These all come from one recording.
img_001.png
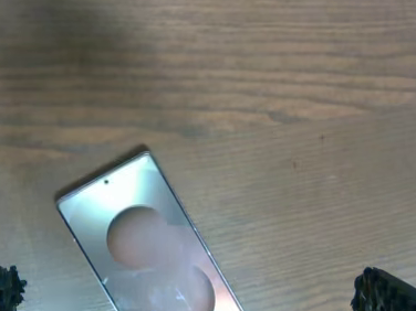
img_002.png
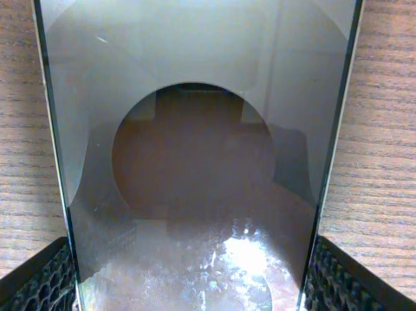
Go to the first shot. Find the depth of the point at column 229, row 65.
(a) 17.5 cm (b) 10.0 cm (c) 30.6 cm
c
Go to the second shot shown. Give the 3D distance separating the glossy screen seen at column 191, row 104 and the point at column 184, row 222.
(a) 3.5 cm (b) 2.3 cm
a
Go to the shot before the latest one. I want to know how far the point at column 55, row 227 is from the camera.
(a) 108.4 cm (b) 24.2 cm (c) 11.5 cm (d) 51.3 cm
b
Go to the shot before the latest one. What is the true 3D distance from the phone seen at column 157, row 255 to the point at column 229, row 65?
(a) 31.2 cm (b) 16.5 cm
b
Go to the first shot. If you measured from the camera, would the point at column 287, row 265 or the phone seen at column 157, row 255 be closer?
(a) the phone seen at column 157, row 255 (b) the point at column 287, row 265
a
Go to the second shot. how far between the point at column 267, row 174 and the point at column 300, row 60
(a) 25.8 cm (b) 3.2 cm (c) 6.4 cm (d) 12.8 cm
b
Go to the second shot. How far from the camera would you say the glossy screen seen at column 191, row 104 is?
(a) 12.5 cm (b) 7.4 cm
b
